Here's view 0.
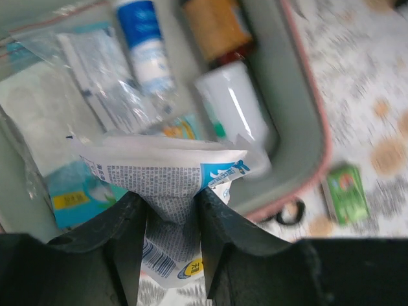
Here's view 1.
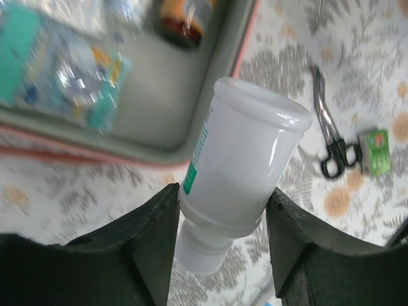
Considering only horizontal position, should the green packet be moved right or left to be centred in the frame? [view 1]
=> left
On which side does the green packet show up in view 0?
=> right
